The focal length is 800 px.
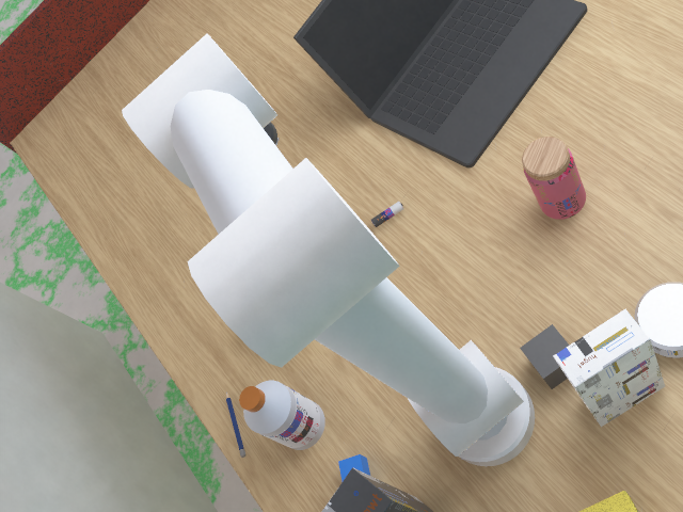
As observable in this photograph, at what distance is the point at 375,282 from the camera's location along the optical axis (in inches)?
19.48

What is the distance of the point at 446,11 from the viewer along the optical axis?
1.29 m

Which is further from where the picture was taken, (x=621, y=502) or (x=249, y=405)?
(x=249, y=405)

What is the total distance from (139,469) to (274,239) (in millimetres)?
1330

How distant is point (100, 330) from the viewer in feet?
7.20

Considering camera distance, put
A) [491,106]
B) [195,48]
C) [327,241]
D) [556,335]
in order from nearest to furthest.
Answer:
[327,241] → [195,48] → [556,335] → [491,106]

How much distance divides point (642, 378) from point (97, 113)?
115.5cm

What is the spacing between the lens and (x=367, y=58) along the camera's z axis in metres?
1.23

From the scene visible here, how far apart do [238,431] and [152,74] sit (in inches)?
30.30

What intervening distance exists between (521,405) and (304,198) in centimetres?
58.3

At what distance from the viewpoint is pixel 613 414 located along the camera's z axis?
0.93 m

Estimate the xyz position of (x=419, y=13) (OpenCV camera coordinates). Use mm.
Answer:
(123, -381, 1261)

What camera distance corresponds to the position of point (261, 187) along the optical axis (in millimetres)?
523

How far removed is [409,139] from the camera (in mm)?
1232

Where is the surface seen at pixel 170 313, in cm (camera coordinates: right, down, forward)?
(-27.6, 9.2, 129.6)

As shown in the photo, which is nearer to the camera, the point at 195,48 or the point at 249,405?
the point at 195,48

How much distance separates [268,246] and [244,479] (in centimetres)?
72.6

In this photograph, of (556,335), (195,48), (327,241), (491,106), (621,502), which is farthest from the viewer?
(491,106)

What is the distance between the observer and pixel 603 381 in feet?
2.71

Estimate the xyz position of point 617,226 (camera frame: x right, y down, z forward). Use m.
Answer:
(0.356, -0.038, 1.038)

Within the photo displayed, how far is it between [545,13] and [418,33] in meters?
0.20

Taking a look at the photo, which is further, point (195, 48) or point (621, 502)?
point (621, 502)

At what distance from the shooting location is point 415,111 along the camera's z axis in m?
1.24
